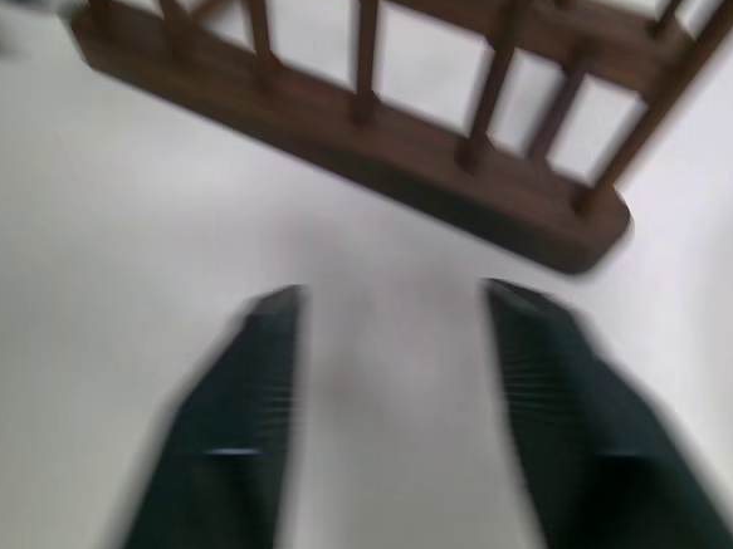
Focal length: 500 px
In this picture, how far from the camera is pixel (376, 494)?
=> It's about 10.5 centimetres away.
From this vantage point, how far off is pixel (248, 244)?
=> About 15.7 centimetres from the camera.
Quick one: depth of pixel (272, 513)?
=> 6.9 centimetres.
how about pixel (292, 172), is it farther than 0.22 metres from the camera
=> No.
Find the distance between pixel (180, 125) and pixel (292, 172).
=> roughly 4.8 centimetres
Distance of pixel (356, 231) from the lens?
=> Around 16.1 centimetres.
